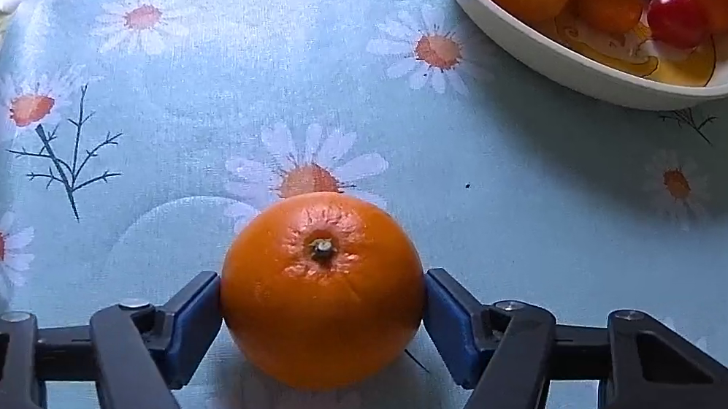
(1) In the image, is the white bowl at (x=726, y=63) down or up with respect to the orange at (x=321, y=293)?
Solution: up
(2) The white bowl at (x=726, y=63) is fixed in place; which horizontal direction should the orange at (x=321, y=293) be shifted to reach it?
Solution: right
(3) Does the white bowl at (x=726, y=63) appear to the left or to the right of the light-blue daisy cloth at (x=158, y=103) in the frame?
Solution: right
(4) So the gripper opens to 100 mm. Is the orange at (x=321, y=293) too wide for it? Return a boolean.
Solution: false
